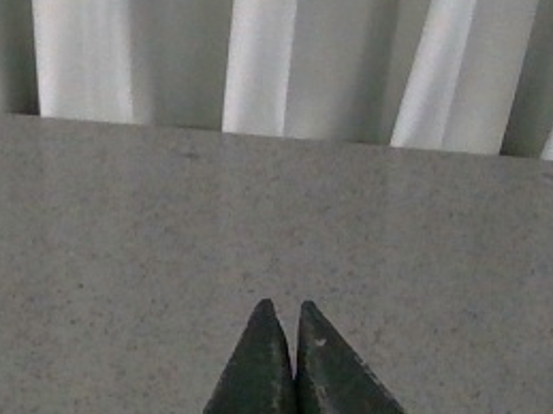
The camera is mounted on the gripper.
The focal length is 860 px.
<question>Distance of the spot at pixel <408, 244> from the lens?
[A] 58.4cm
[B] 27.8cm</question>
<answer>A</answer>
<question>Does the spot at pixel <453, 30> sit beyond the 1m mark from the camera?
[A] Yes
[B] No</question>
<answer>B</answer>
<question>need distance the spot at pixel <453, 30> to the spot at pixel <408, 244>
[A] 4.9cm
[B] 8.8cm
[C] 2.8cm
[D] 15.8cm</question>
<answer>D</answer>
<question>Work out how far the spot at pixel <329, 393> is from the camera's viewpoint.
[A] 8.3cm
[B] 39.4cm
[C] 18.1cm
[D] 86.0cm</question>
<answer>A</answer>
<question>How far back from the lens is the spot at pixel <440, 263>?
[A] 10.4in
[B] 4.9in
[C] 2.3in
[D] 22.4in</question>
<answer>D</answer>
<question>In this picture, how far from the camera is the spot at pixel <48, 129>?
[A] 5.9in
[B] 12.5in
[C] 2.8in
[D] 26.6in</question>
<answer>D</answer>
